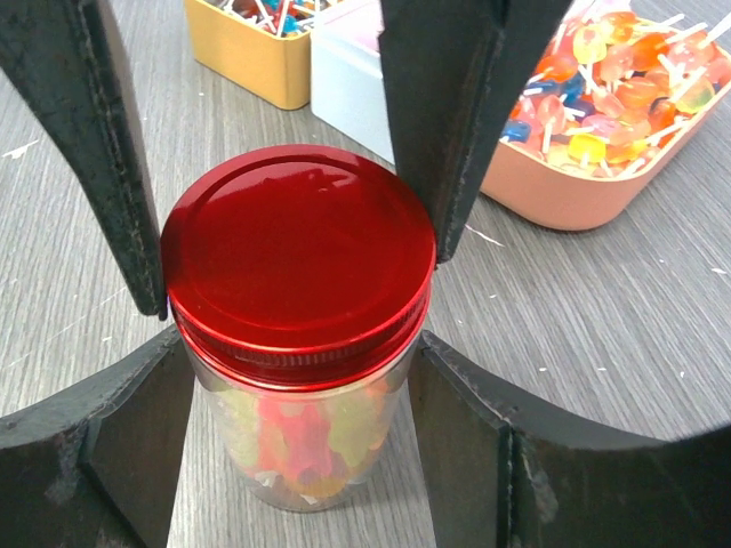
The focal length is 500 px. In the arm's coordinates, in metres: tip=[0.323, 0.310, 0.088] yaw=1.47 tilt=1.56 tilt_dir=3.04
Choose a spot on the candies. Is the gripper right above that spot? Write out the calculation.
Candies: pixel (290, 440)
Spot straight below the gripper: (301, 340)
Offset right in the image: about -0.003 m
Offset up in the image: about -0.033 m
Image right, in the arm's axes = (cos(yaw), sin(yaw)) = (cos(1.47), sin(1.47)) = (0.101, 0.995)
Image up, in the arm's axes = (-sin(yaw), cos(yaw)) = (-0.995, 0.101)
Move = offset right * image right + offset up * image up = -0.003 * (0.101, 0.995) + (-0.033) * (-0.995, 0.101) = (0.033, -0.006) m
Goal = tip + move = (0.323, 0.310) + (0.033, -0.006) = (0.356, 0.304) m
Distance to move = sqrt(0.033^2 + (-0.006)^2) = 0.034 m
Lined up (within 0.02 m)? 0.034 >= 0.02, so no
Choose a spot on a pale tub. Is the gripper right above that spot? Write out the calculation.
Pale tub: pixel (347, 86)
Spot straight below the gripper: (301, 340)
Offset right in the image: about 0.028 m
Offset up in the image: about 0.201 m
Image right, in the arm's axes = (cos(yaw), sin(yaw)) = (cos(1.47), sin(1.47)) = (0.101, 0.995)
Image up, in the arm's axes = (-sin(yaw), cos(yaw)) = (-0.995, 0.101)
Move = offset right * image right + offset up * image up = 0.028 * (0.101, 0.995) + 0.201 * (-0.995, 0.101) = (-0.197, 0.048) m
Goal = tip + move = (0.323, 0.310) + (-0.197, 0.048) = (0.126, 0.358) m
Distance to move = sqrt((-0.197)^2 + 0.048^2) = 0.203 m
Lined up (within 0.02 m)? 0.203 >= 0.02, so no
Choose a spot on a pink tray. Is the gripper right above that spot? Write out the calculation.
Pink tray: pixel (564, 200)
Spot straight below the gripper: (301, 340)
Offset right in the image: about 0.136 m
Offset up in the image: about 0.110 m
Image right, in the arm's axes = (cos(yaw), sin(yaw)) = (cos(1.47), sin(1.47)) = (0.101, 0.995)
Image up, in the arm's axes = (-sin(yaw), cos(yaw)) = (-0.995, 0.101)
Move = offset right * image right + offset up * image up = 0.136 * (0.101, 0.995) + 0.110 * (-0.995, 0.101) = (-0.096, 0.146) m
Goal = tip + move = (0.323, 0.310) + (-0.096, 0.146) = (0.227, 0.456) m
Distance to move = sqrt((-0.096)^2 + 0.146^2) = 0.175 m
Lined up (within 0.02 m)? 0.175 >= 0.02, so no
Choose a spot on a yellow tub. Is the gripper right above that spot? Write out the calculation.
Yellow tub: pixel (249, 63)
Spot straight below the gripper: (301, 340)
Offset right in the image: about -0.036 m
Offset up in the image: about 0.253 m
Image right, in the arm's axes = (cos(yaw), sin(yaw)) = (cos(1.47), sin(1.47)) = (0.101, 0.995)
Image up, in the arm's axes = (-sin(yaw), cos(yaw)) = (-0.995, 0.101)
Move = offset right * image right + offset up * image up = -0.036 * (0.101, 0.995) + 0.253 * (-0.995, 0.101) = (-0.255, -0.010) m
Goal = tip + move = (0.323, 0.310) + (-0.255, -0.010) = (0.068, 0.300) m
Distance to move = sqrt((-0.255)^2 + (-0.010)^2) = 0.255 m
Lined up (within 0.02 m)? 0.255 >= 0.02, so no
